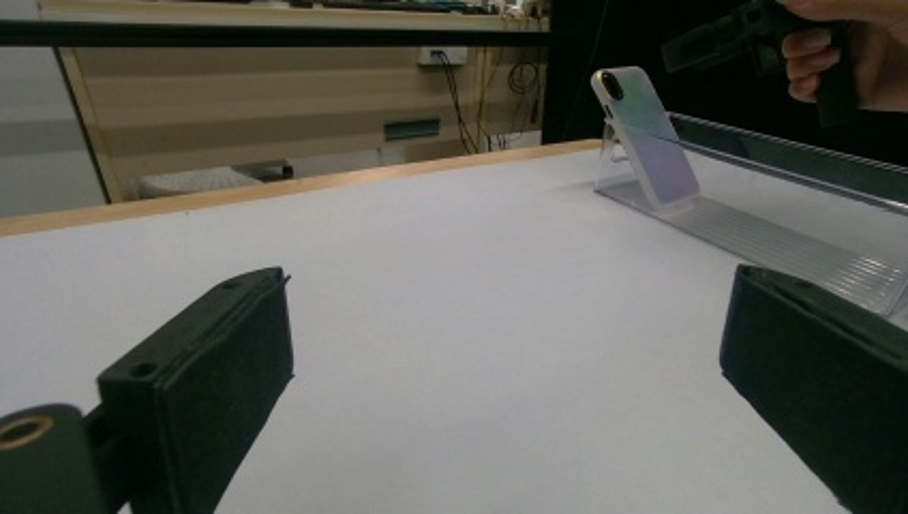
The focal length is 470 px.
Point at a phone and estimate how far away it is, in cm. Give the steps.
Position in the image: (622, 86)
Edges: (613, 70), (680, 204)
Size in pixels = sqrt((680 - 613)^2 + (204 - 70)^2) = 150 px
True size: about 14.6 cm
Depth = focal length * true size / size in pixels = 470 * 14.6 / 150 = 45.7 cm
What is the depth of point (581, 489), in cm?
18.0
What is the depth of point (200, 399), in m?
0.064
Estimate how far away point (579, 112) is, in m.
1.427
